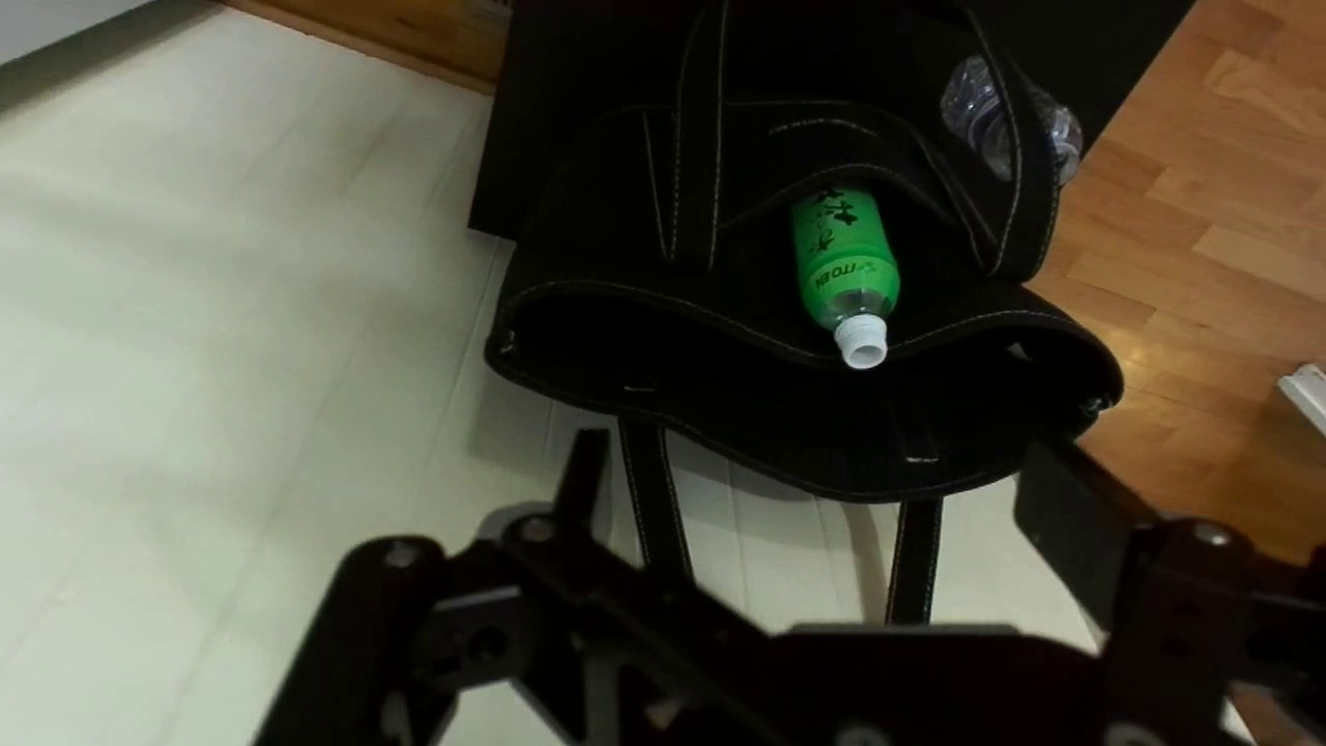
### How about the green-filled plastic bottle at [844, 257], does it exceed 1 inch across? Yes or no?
Yes.

